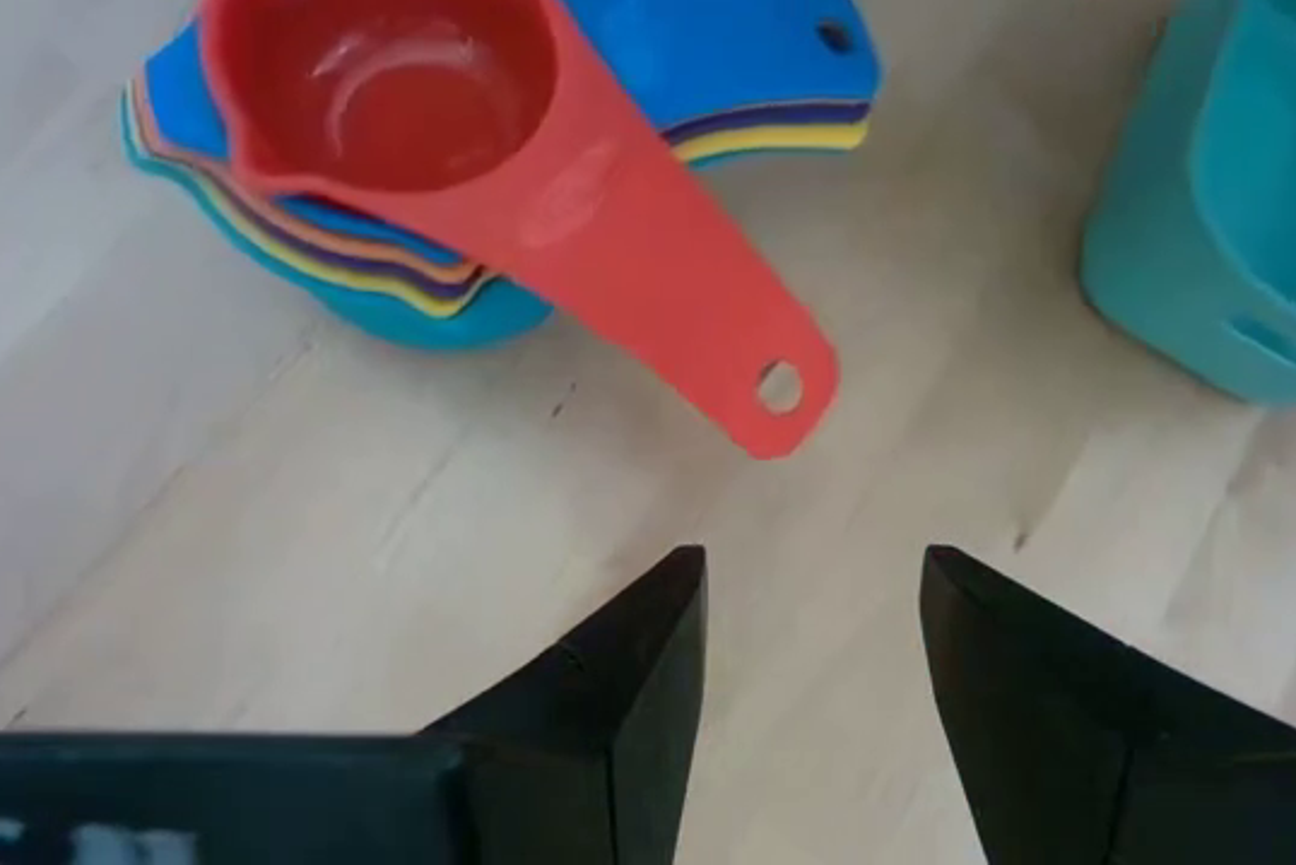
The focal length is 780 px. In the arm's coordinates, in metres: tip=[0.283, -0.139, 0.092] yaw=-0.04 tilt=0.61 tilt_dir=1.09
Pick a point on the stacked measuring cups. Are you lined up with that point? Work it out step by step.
Stacked measuring cups: at (422, 167)
Where the gripper would land if lowered straight down: (675, 584)
Gap right in the picture ≈ -0.061 m
Gap up in the picture ≈ 0.080 m
Picture right, in the arm's axes = (cos(yaw), sin(yaw)) = (cos(-0.04), sin(-0.04)) = (0.999, -0.040)
Picture up, in the arm's axes = (-sin(yaw), cos(yaw)) = (0.040, 0.999)
Move = gap right × picture right + gap up × picture up = -0.061 × (0.999, -0.040) + 0.080 × (0.040, 0.999) = (-0.058, 0.082) m
Target = tip + move = (0.283, -0.139) + (-0.058, 0.082) = (0.225, -0.057) m
Distance to move = √((-0.058)² + 0.082²) = 0.100 m
Lined up (within 0.02 m)? 0.100 ≥ 0.02, so no
